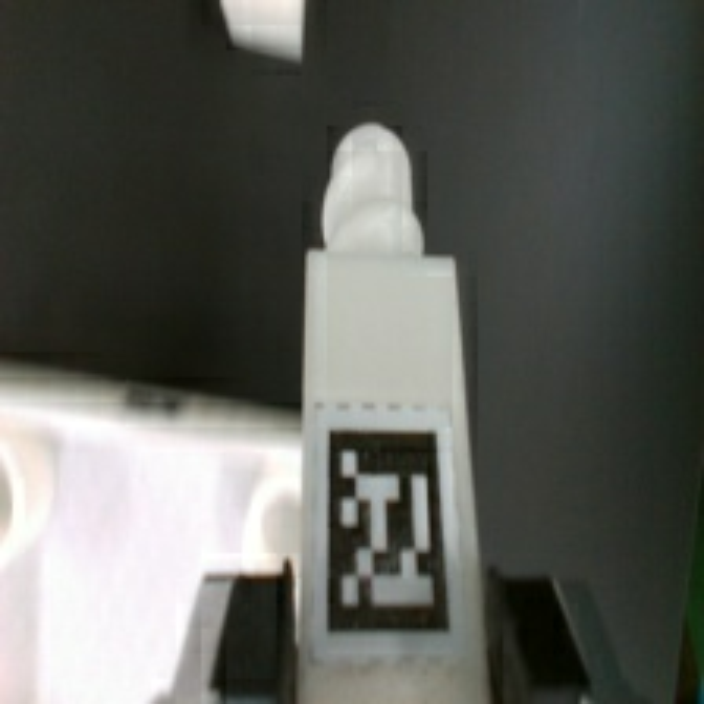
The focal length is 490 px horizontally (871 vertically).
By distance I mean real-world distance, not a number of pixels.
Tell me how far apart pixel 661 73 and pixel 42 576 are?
0.30 metres

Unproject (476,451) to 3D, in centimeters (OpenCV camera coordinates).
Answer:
(5.6, 2.7, 23.1)

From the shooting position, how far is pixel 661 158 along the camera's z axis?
235mm

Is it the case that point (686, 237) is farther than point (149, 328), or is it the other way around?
point (686, 237)

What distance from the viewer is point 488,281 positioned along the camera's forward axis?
229 millimetres

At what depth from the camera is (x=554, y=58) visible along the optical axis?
228mm

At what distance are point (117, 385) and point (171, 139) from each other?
6.3 centimetres

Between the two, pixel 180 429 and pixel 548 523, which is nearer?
pixel 180 429

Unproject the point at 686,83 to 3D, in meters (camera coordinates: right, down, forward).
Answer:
(0.156, -0.070, 0.236)

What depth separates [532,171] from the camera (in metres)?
0.23

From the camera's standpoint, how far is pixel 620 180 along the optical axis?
234 mm

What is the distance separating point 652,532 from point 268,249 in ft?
0.65

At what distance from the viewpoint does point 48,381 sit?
20.9 centimetres

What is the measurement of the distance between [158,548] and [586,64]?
0.746 feet

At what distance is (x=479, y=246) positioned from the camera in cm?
22.8

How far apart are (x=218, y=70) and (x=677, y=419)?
9.16 inches

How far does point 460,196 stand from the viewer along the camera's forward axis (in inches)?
8.91

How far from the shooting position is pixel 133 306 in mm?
213

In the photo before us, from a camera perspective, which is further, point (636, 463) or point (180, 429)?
point (636, 463)

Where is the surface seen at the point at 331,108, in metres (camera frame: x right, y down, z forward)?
(-0.011, -0.059, 0.219)
